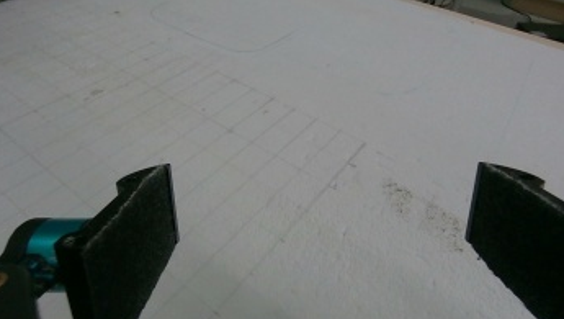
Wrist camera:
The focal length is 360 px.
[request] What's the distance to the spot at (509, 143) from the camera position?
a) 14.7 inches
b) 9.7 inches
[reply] b) 9.7 inches
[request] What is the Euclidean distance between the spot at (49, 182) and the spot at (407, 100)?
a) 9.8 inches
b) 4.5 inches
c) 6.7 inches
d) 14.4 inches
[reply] a) 9.8 inches
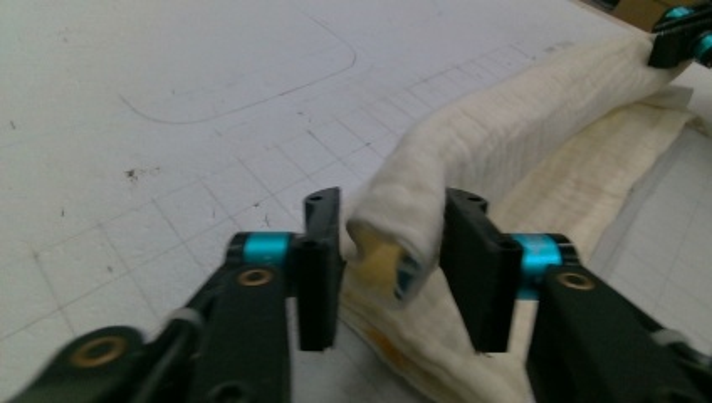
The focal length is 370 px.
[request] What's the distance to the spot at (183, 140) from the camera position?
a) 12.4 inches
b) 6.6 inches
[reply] b) 6.6 inches
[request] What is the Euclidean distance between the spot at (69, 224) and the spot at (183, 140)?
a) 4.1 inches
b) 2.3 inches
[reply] b) 2.3 inches
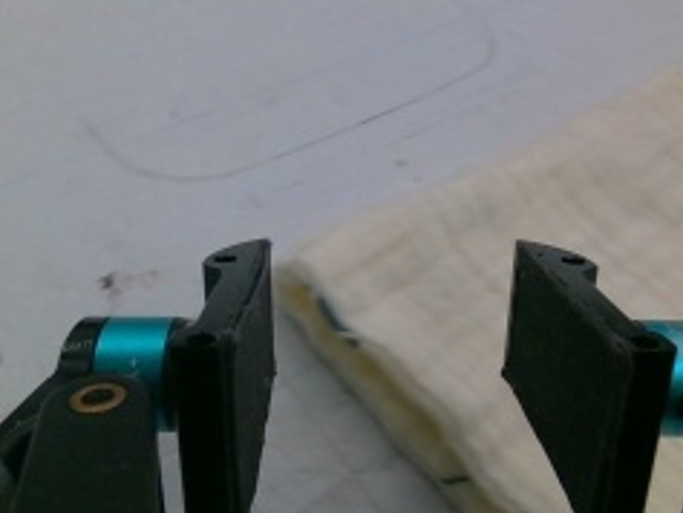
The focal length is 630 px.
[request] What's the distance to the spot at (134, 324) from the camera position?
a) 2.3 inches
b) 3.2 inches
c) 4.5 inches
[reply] b) 3.2 inches
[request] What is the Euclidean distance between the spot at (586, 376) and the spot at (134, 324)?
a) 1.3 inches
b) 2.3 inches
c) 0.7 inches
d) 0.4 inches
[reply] b) 2.3 inches
